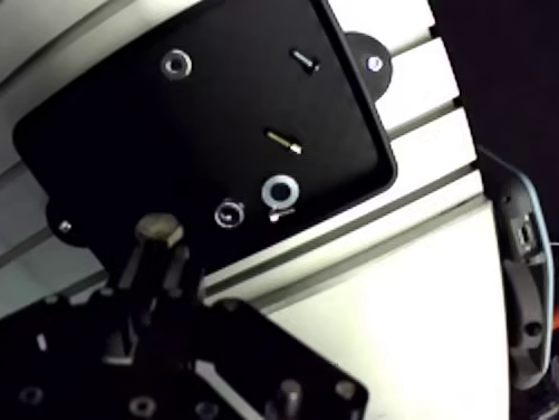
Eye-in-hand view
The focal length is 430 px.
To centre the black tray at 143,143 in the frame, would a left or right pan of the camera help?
Left
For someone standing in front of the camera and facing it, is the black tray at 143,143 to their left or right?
Right
